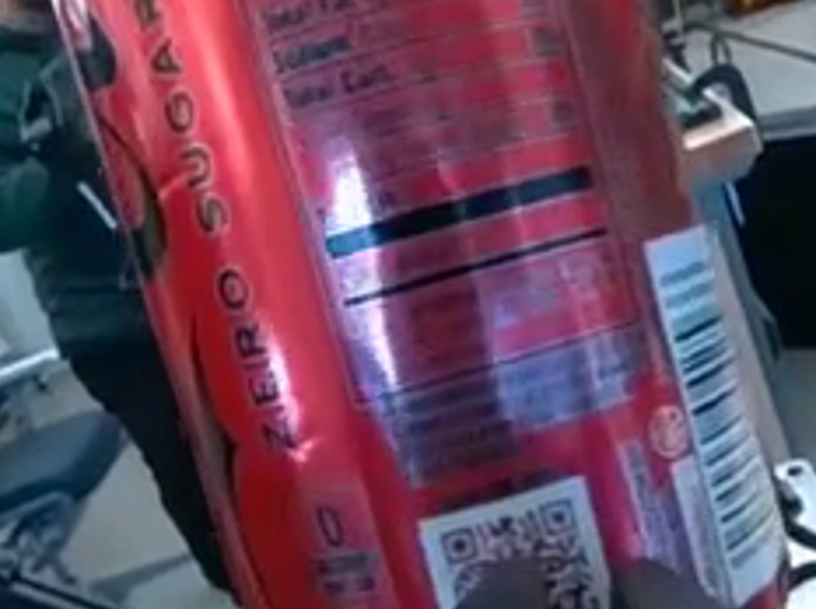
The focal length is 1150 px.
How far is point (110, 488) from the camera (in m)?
3.589
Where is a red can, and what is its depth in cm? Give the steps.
Pixel: (432, 257)
Opposite edges: (153, 304), (679, 155)
Span in pixels = √((679 - 153)² + (304 - 155)²) = 547 px
True span ≈ 6.1 cm
Depth = focal length × true span / span in pixels = 1150 × 6.1 / 547 = 12.8 cm
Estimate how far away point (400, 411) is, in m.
0.119
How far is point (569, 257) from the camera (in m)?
0.118
